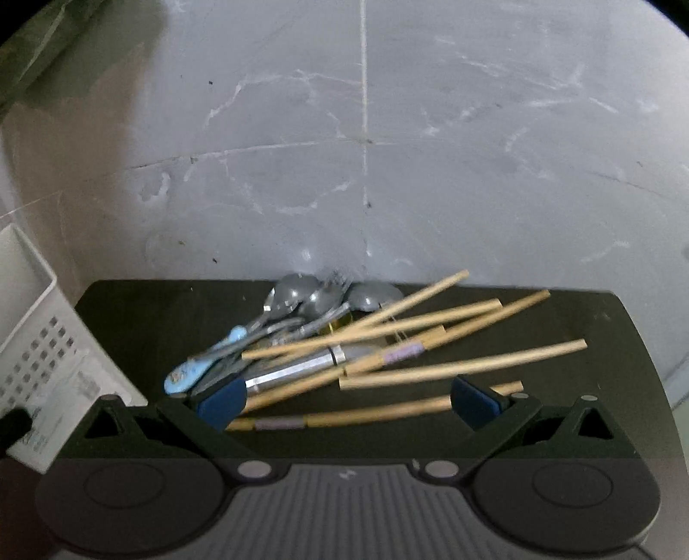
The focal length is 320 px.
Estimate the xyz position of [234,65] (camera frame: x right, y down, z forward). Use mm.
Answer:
(-94, -175, 195)

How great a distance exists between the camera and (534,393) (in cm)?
24.2

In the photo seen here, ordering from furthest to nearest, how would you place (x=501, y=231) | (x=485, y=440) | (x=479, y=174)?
(x=501, y=231), (x=479, y=174), (x=485, y=440)

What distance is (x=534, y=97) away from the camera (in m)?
0.204

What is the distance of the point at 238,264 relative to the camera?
33.5cm

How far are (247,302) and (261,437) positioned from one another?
14.9 centimetres

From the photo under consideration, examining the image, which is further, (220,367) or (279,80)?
(220,367)

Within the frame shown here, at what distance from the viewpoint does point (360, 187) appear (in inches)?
10.70

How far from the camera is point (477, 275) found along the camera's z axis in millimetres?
328

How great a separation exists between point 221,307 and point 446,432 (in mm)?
247

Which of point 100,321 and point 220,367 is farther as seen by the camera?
point 100,321

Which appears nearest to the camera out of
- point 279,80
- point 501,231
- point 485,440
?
point 485,440

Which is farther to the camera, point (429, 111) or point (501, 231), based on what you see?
point (501, 231)

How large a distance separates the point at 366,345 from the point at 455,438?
108 mm

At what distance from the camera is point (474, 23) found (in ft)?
0.555

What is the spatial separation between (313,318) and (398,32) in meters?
0.252

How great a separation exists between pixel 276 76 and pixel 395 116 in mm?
99

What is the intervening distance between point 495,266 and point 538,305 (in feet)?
0.215

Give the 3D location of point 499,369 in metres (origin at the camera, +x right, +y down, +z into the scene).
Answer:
(0.126, 0.068, 0.262)

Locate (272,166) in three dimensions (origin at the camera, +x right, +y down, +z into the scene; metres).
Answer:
(-0.071, -0.107, 0.259)

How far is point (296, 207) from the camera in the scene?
0.941 feet

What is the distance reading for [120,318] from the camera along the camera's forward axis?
310mm

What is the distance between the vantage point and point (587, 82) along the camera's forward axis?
0.184m
